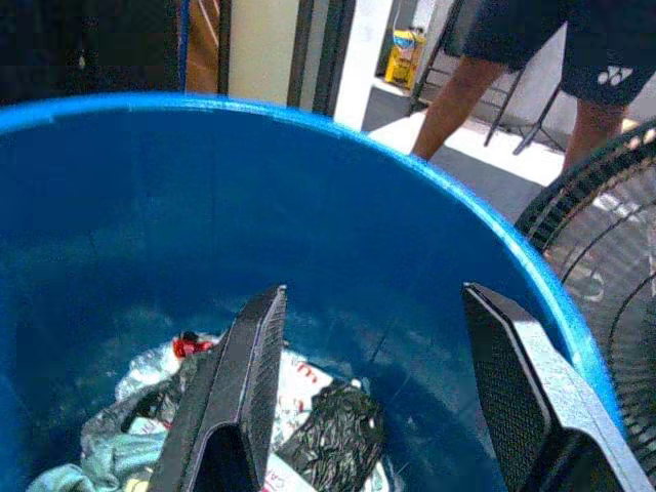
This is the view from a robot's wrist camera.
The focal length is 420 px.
In three-dimensional space, how far apart are the spot at pixel (325, 332) and the spot at pixel (218, 26) in centimetres? Reply in plain English. Between the spot at pixel (325, 332) and the spot at pixel (218, 26), the distance is 105.4 centimeters.
Depth of the spot at pixel (218, 26) minus depth of the spot at pixel (13, 419) in centimetres? Reply in plain English. The spot at pixel (218, 26) sits deeper in the scene than the spot at pixel (13, 419), by 86.7 centimeters.
Quick one: depth of the spot at pixel (138, 370) in centimetres? Reply in plain English. The spot at pixel (138, 370) sits 33.7 centimeters from the camera.
is the camera less than 50 centimeters away from the spot at pixel (101, 57) Yes
Guess how far the spot at pixel (486, 259) is from the lens. [centimetres] Reply in plain English. Relative to the camera, the spot at pixel (486, 259) sits at a depth of 22.5 centimeters.
Looking at this photo, what's the depth of the spot at pixel (487, 414) in centimetres? Reply in plain English. The camera sees the spot at pixel (487, 414) at a depth of 9.3 centimeters.
How far is the spot at pixel (325, 332) from me, looking through this camera in centimetres? Reply in plain English. The spot at pixel (325, 332) is at a depth of 36.3 centimeters.
